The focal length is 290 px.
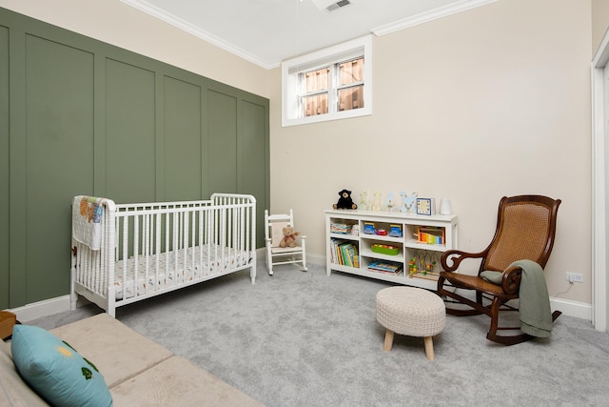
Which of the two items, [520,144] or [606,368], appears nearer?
[606,368]

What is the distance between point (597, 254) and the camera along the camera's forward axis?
2.17m

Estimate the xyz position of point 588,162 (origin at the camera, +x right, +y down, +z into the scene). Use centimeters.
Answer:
(228, -33, 233)

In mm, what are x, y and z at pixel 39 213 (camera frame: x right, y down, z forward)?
(-2116, 76, 2322)

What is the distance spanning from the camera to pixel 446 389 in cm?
153

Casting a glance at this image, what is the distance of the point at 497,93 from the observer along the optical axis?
2.70 meters

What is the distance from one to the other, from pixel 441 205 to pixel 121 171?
3.15 metres

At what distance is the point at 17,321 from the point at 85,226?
77 centimetres

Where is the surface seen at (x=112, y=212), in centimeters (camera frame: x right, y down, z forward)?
(-137, 6, 208)

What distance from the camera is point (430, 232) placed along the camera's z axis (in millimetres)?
2895

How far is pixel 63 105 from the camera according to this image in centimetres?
242

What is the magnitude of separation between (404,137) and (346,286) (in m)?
1.74

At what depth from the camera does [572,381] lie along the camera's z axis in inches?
62.3

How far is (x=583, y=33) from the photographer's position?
233cm

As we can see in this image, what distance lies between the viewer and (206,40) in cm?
350

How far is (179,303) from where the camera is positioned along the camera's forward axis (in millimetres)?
2633

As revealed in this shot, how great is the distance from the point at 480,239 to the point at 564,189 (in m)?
0.77

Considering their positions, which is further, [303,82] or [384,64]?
[303,82]

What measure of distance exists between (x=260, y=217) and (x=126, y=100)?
2.18 meters

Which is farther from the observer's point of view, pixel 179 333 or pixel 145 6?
pixel 145 6

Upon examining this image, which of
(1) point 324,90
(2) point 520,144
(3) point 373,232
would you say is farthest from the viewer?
(1) point 324,90

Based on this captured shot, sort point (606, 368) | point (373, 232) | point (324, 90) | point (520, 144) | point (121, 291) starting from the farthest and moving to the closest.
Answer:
point (324, 90) > point (373, 232) > point (520, 144) > point (121, 291) > point (606, 368)

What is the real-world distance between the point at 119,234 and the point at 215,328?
1.43 meters
